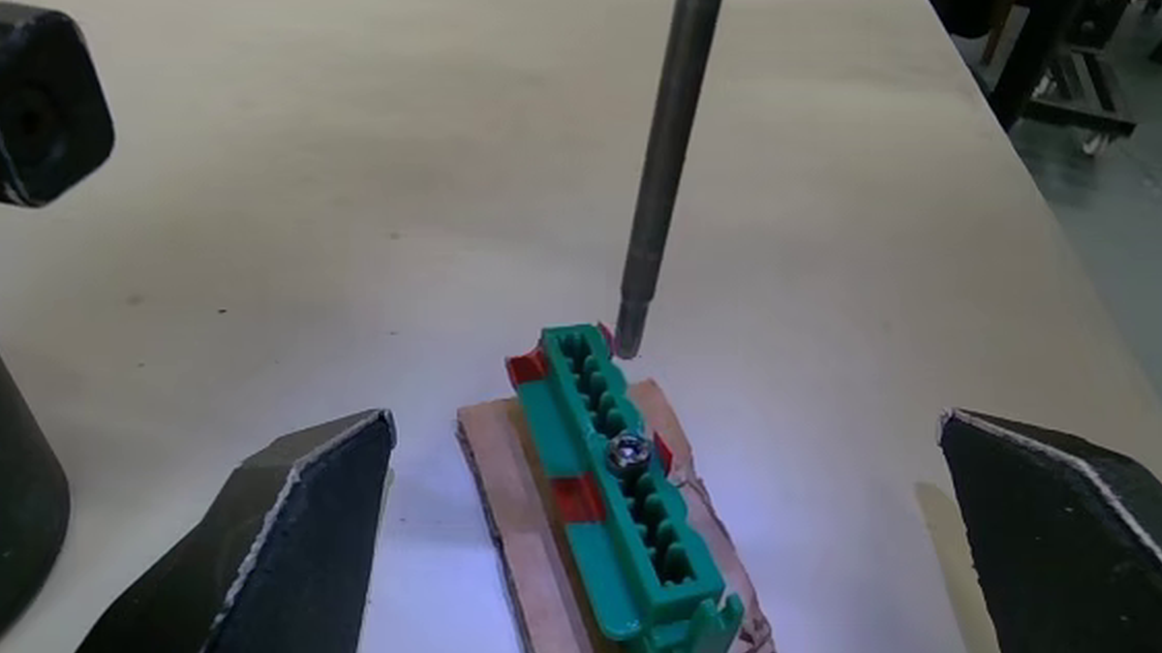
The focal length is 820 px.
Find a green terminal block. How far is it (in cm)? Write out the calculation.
Position in the image: (654, 583)
Endpoints: (568, 537), (671, 486)
Size in the image = sqrt((671 - 568)^2 + (537 - 486)^2) = 115 px
Real size: about 1.3 cm
Distance = focal length * real size / size in the image = 820 * 1.3 / 115 = 9.3 cm
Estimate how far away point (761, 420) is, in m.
0.12
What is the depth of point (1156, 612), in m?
0.06
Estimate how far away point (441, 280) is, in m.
0.14
